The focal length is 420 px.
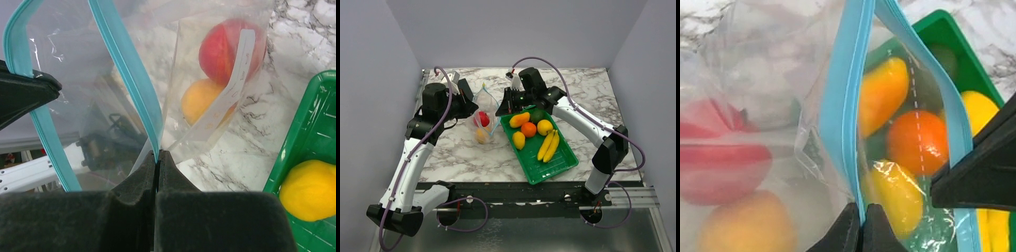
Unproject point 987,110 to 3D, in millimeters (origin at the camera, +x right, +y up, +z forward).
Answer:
(166, 18, 486)

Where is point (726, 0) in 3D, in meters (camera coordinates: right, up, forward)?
(-0.127, 0.131, 0.464)

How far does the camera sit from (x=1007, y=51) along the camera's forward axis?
63.4 cm

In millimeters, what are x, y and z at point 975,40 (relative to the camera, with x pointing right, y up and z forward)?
(187, 124, 610)

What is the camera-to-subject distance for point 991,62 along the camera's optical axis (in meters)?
0.61

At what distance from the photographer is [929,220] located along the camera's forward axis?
22.7 cm

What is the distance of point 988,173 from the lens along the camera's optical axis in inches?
8.12

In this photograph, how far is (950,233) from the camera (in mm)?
221

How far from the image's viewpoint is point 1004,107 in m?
0.21

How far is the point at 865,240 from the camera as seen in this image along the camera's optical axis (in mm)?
105

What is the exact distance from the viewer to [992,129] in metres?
0.21

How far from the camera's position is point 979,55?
0.61 m
